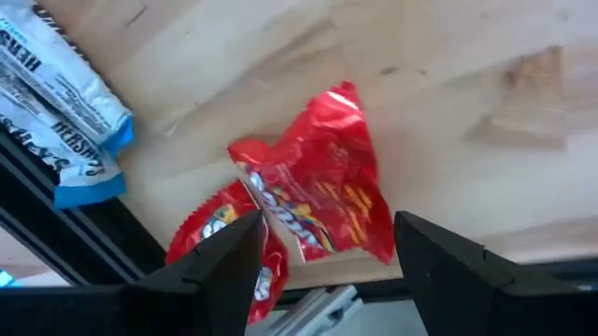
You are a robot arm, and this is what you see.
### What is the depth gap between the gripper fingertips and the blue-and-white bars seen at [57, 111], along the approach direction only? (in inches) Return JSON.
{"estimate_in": 1.4}

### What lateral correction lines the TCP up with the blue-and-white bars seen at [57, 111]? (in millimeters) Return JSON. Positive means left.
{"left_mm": 117}

